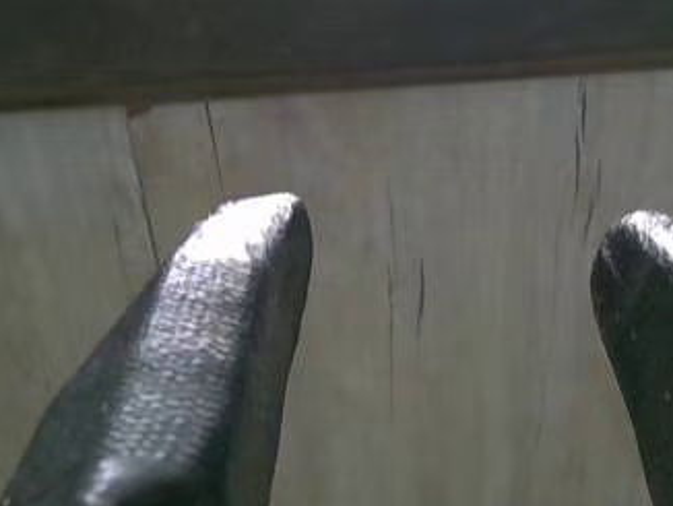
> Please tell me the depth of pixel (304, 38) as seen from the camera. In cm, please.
Around 44.4 cm.
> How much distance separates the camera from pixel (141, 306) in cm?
Around 7.3 cm.
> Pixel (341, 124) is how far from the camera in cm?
Around 49.1 cm.
